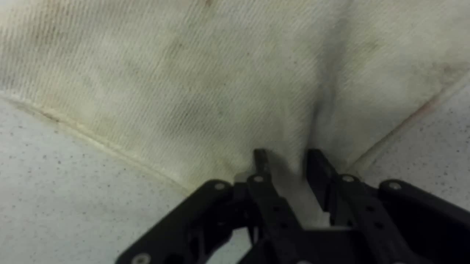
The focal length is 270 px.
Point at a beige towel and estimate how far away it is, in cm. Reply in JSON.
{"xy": [191, 81], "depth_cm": 15.7}
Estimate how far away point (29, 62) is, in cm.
15.3
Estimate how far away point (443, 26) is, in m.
0.14
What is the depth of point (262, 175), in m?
0.13
